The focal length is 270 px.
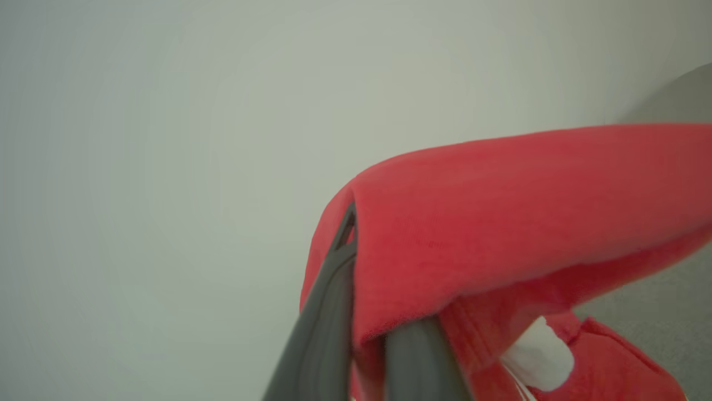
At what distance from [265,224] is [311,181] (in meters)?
0.104

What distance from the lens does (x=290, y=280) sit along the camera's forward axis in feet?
1.646

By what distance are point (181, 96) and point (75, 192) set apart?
0.623ft

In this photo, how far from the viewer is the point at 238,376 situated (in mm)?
540

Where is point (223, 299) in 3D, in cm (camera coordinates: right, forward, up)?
(-23.2, 47.1, -17.9)

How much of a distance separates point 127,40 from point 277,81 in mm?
180

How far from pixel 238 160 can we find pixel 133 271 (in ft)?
0.770

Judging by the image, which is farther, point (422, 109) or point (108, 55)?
point (422, 109)

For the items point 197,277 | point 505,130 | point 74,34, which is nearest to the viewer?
point 74,34

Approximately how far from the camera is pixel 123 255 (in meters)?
0.391

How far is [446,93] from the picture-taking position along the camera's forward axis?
0.480 metres

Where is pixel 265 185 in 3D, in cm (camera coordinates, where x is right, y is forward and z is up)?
(-14.3, 42.8, 1.8)

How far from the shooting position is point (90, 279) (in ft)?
1.265

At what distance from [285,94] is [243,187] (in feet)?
0.503

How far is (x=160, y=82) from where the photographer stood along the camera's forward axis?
337 mm

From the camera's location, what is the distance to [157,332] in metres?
0.449

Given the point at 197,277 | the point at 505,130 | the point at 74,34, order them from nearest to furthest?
the point at 74,34, the point at 197,277, the point at 505,130

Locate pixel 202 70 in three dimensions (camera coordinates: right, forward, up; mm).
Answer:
(-201, 348, 163)

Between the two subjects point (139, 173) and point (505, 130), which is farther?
point (505, 130)

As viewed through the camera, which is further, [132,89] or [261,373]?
[261,373]

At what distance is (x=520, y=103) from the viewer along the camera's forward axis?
0.540 meters

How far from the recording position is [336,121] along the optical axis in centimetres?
43.2

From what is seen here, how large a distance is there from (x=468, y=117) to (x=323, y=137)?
0.277 meters
